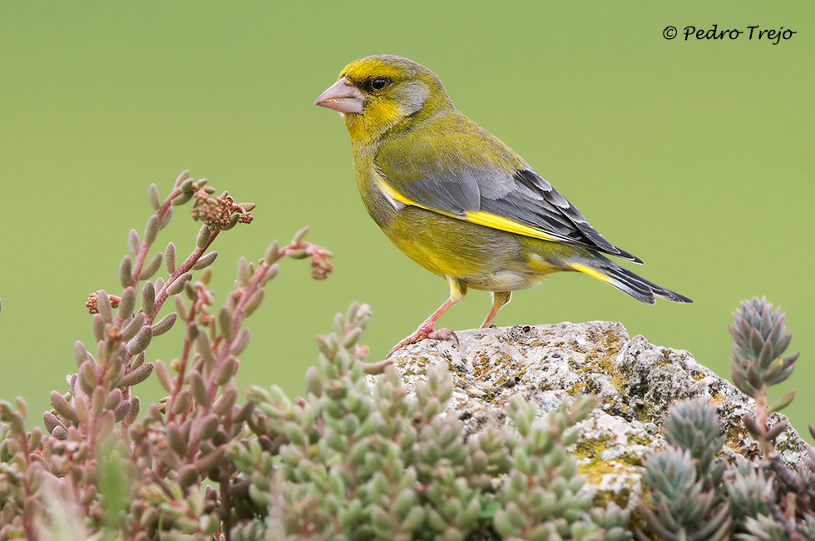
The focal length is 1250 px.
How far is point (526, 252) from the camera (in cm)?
43.6
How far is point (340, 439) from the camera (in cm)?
25.4
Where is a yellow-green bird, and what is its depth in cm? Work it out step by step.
Location: (461, 195)
Opposite edges: (328, 88), (690, 301)
Span in pixels = sqrt((690 - 328)^2 + (301 - 88)^2) = 420 px
Physical span: about 15.3 cm
Depth = focal length * physical span / span in pixels = 1250 * 15.3 / 420 = 45.5 cm
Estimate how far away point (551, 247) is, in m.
0.434
